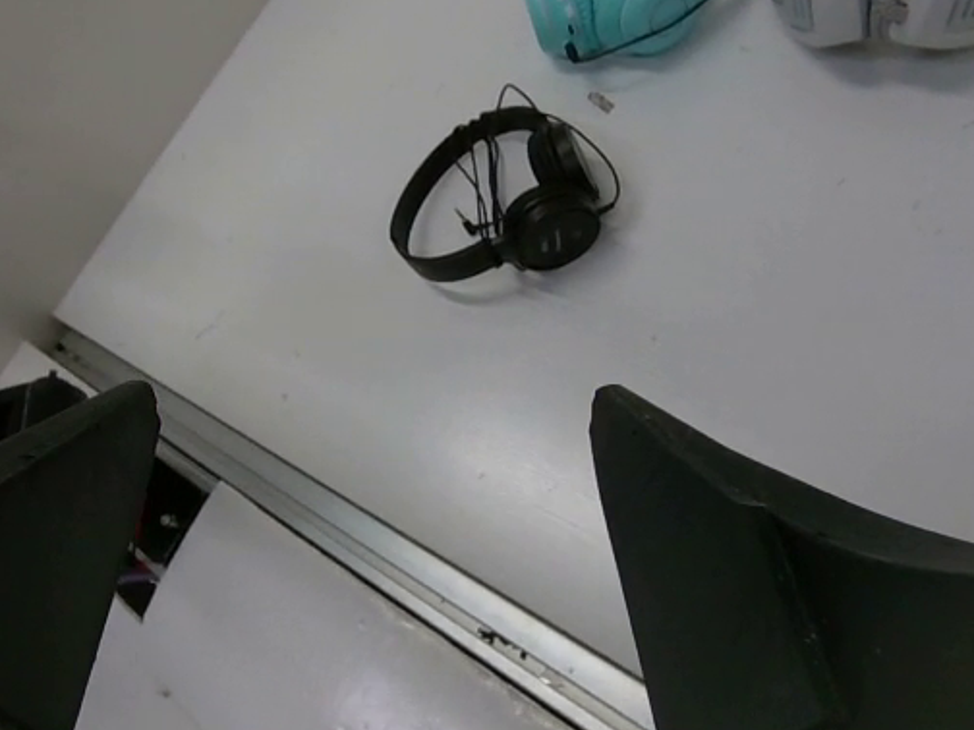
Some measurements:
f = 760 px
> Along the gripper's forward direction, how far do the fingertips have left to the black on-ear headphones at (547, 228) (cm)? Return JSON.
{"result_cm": 30.7}
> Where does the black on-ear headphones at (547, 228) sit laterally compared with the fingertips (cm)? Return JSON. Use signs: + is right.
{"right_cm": 10.9}
